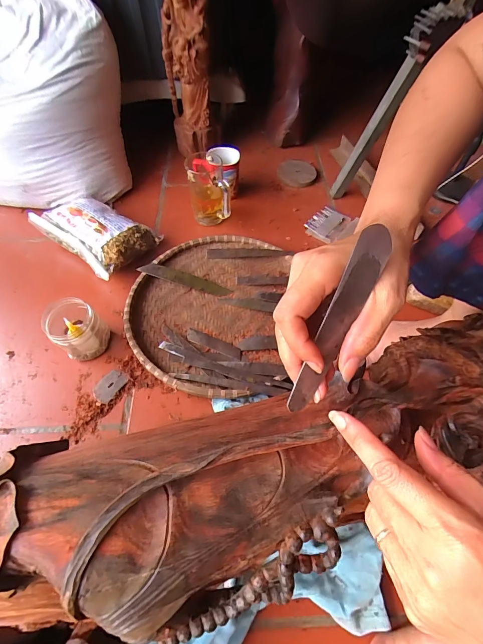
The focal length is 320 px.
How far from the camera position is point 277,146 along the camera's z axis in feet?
2.887

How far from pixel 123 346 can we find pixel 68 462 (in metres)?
0.328

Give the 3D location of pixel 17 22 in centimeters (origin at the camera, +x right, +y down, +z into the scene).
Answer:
(-45.4, -60.7, 64.2)

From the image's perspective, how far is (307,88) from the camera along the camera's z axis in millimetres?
798

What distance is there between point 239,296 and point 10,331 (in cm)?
41.0

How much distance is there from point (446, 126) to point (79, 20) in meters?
0.780

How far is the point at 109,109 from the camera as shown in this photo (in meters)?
0.686

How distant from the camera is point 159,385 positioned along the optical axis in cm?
50.3

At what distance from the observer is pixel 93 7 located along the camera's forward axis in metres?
0.630

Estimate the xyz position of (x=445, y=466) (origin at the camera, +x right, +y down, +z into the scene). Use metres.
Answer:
(0.123, 0.087, 0.191)

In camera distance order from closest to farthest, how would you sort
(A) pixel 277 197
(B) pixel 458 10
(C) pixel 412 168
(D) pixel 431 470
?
(D) pixel 431 470 < (C) pixel 412 168 < (B) pixel 458 10 < (A) pixel 277 197

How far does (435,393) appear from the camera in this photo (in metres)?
0.254

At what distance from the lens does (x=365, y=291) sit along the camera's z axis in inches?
8.00

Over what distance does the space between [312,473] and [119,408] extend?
0.348 m

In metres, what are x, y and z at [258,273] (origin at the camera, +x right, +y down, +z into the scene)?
(0.033, -0.096, 0.630)

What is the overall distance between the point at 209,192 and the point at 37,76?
0.406m

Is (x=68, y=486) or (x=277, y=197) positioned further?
(x=277, y=197)

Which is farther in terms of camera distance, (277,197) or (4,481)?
(277,197)

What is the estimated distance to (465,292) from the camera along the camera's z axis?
14.86 inches

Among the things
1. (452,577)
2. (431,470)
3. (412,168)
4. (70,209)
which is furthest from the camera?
(70,209)

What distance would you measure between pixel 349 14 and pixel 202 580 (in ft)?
3.374

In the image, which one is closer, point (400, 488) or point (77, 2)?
point (400, 488)

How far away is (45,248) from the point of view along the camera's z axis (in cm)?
68.3
